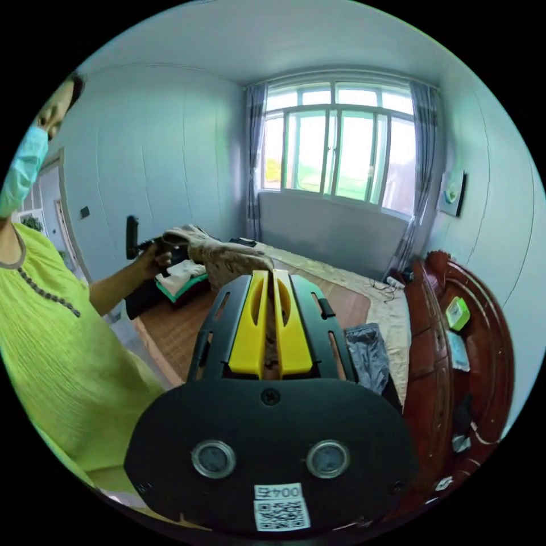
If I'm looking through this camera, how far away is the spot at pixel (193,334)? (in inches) 41.5 in or so.
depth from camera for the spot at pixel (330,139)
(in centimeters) That's 170.8 cm.
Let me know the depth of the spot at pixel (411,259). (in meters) Looks like 1.691 m.
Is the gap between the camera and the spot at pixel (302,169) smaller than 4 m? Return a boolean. true
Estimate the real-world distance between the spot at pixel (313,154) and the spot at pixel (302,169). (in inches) Straight line: 12.2 in.
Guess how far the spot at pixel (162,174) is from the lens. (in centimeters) It's roughly 158.2 cm from the lens.
